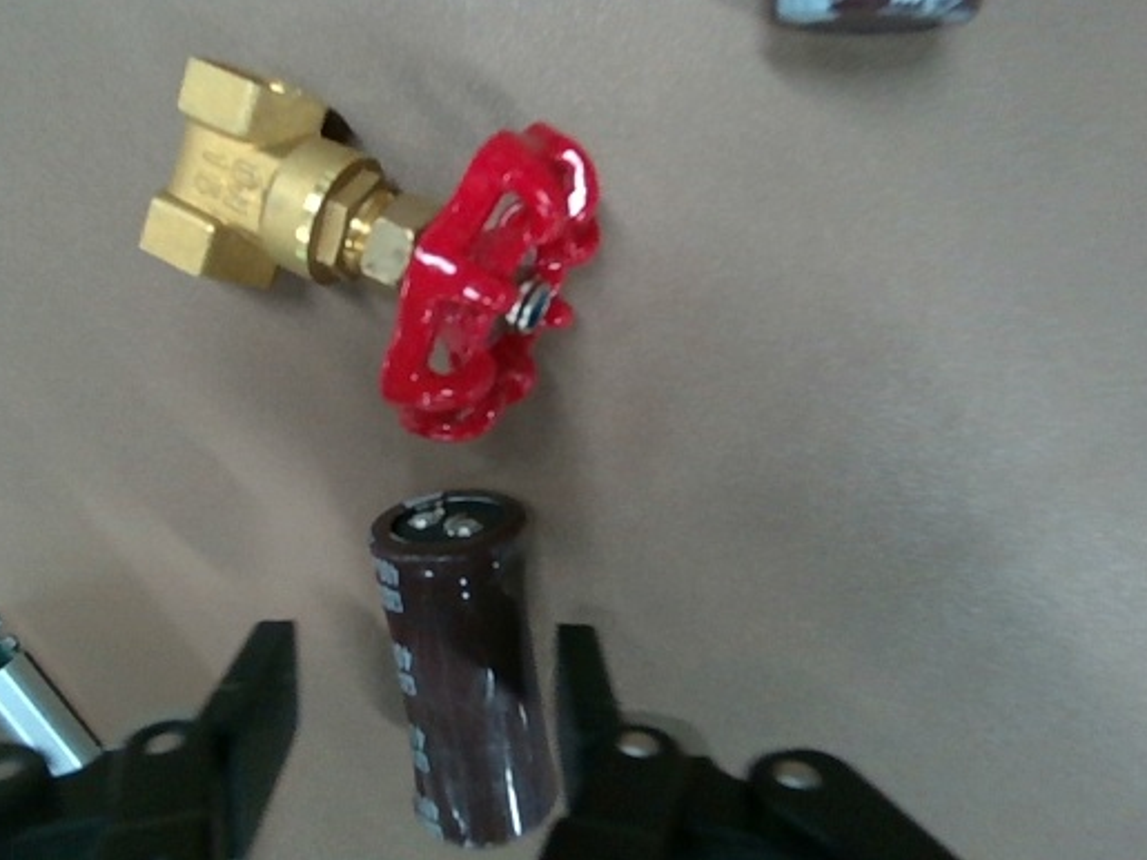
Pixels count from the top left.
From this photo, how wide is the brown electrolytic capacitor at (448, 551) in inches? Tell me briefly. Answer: About 1.0 in, judging by the image.
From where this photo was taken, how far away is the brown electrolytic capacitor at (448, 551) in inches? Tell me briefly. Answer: 5.8 in or so.
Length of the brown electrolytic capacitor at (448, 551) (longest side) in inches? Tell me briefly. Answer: It comes to about 2.6 in.
